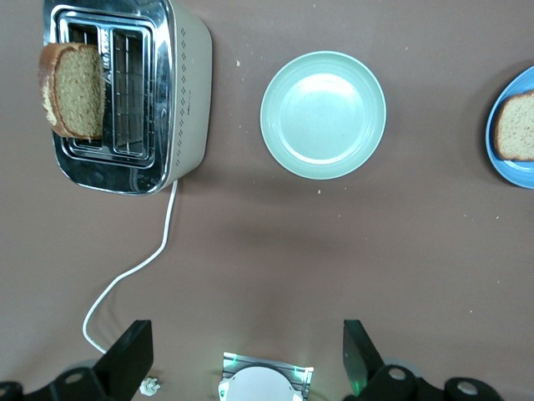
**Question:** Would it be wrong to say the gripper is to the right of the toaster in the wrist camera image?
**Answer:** no

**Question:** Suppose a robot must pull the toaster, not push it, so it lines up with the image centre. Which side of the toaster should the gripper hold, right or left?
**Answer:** right

